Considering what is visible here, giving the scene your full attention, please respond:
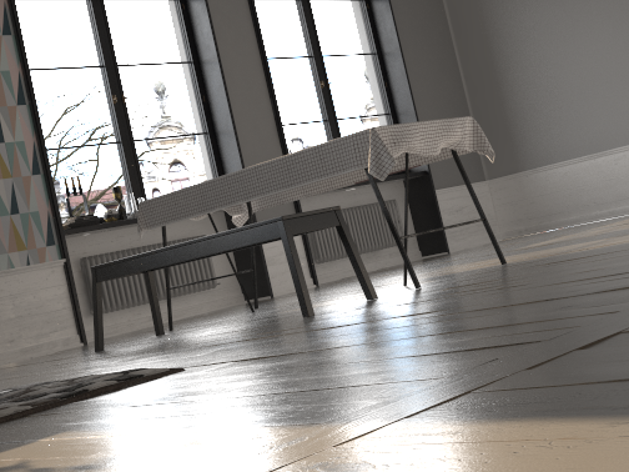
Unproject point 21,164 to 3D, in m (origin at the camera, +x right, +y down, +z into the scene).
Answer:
(-1.97, -0.48, 7.28)

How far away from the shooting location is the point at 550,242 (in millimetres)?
7338

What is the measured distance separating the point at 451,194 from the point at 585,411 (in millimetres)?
9204

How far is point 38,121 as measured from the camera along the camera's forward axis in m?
7.39

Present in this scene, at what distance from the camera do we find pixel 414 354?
2.47 m

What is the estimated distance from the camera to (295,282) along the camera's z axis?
15.9 ft

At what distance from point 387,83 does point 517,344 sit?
8409 mm

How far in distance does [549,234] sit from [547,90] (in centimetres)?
171

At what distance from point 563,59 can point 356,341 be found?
25.3 ft

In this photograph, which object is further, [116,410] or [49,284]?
[49,284]

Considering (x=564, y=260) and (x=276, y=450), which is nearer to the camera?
(x=276, y=450)

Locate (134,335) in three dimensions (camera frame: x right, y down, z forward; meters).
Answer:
(-1.18, 0.65, 7.20)

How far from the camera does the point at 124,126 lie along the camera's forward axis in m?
8.19

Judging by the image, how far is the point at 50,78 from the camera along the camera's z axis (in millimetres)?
44432

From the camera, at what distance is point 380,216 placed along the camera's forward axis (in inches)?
400

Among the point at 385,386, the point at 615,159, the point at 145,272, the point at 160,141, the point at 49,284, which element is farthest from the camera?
the point at 160,141

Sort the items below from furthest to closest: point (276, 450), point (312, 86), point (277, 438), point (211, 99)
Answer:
1. point (312, 86)
2. point (211, 99)
3. point (277, 438)
4. point (276, 450)

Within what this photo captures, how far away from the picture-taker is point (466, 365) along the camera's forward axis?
208 centimetres

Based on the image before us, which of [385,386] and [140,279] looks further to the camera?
[140,279]

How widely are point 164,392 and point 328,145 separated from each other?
2.76 meters

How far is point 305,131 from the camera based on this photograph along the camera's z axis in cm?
5457

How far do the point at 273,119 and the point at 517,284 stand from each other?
524cm

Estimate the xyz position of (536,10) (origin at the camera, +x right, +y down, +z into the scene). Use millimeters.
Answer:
(2043, -2090, 10354)
